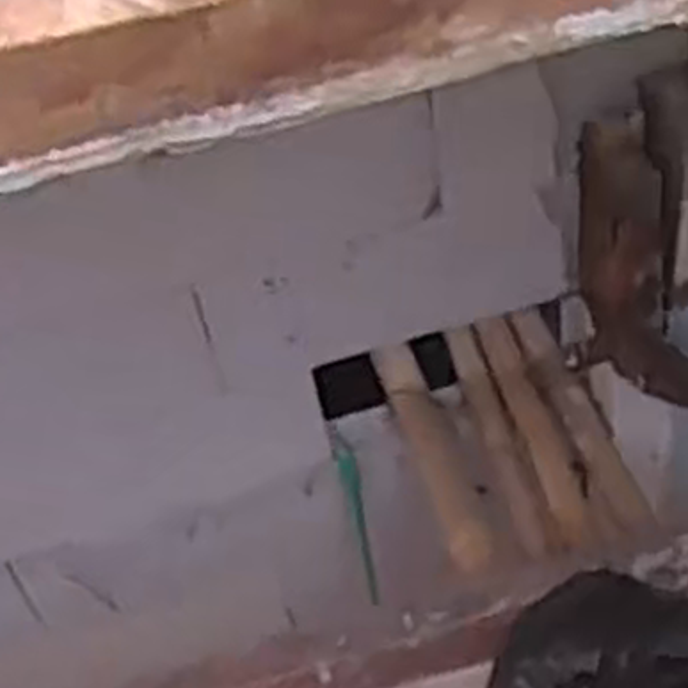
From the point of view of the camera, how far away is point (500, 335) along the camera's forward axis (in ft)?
6.046

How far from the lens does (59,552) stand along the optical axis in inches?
73.03

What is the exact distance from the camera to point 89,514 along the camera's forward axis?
1.841 m

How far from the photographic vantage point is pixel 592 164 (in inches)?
61.34

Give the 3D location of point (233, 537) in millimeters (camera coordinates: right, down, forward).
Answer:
(-146, 258, 1897)

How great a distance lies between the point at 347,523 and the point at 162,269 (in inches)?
18.65

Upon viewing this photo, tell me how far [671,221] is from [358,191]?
1.185 feet

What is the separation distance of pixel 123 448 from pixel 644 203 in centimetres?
73.9

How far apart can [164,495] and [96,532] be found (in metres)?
0.099

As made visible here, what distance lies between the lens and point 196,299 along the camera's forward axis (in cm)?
167.1

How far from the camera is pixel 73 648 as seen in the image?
6.308 ft

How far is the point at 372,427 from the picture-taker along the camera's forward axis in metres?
1.884

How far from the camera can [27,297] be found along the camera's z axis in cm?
162.5

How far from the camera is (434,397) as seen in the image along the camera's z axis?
1.857 m

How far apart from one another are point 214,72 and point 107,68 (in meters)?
0.047

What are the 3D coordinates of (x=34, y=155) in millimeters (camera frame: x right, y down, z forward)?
(-140, -86, 632)

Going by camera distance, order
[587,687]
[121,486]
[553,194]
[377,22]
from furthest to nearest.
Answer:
[121,486] > [553,194] > [587,687] > [377,22]

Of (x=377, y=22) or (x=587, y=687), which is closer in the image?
(x=377, y=22)

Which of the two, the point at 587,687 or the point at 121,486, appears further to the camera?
the point at 121,486

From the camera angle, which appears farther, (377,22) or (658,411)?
(658,411)

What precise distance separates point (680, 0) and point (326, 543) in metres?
1.341

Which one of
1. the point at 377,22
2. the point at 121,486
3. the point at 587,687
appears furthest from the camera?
the point at 121,486

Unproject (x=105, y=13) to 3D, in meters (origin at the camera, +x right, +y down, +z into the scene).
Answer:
(-0.104, -0.144, 0.601)
